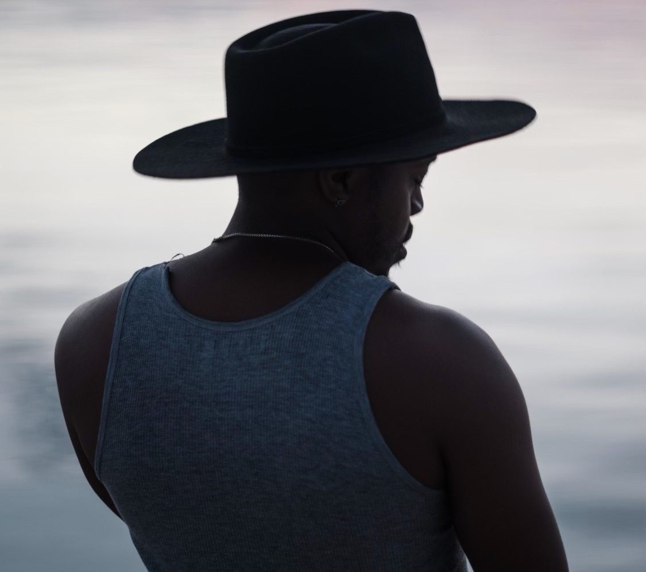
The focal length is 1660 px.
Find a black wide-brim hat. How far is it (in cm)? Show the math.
Pixel: (330, 103)
Edge pixels: (136, 155), (530, 106)
Size in pixels = √((530 - 136)² + (155 - 106)²) = 397 px
Real size ≈ 38.1 cm
Distance from the camera = focal length × real size / size in pixels = 1660 × 38.1 / 397 = 159.3 cm
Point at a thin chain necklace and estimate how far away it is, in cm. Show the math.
Pixel: (274, 236)
Edge pixels: (213, 238), (342, 258)
Size in pixels = √((342 - 213)² + (258 - 238)²) = 131 px
Real size ≈ 12.7 cm
Distance from the camera = focal length × real size / size in pixels = 1660 × 12.7 / 131 = 160.9 cm
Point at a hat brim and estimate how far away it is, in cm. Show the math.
Pixel: (420, 144)
Edge pixels: (132, 164), (533, 119)
Size in pixels = √((533 - 132)² + (164 - 119)²) = 404 px
Real size ≈ 40.9 cm
Distance from the camera = focal length × real size / size in pixels = 1660 × 40.9 / 404 = 168.1 cm
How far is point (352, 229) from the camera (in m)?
1.600
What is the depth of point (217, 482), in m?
1.537
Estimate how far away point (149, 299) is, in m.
1.573
